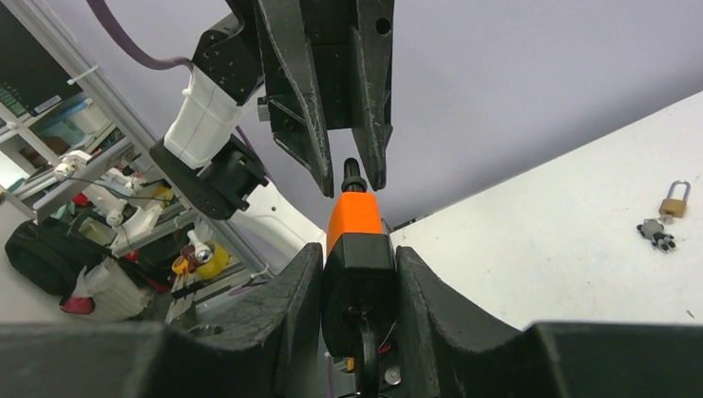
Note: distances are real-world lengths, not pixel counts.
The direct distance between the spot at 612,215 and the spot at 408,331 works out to 69.3 cm.
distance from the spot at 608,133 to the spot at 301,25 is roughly 85.8 cm
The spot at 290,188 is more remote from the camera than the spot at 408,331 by 74.9 cm.
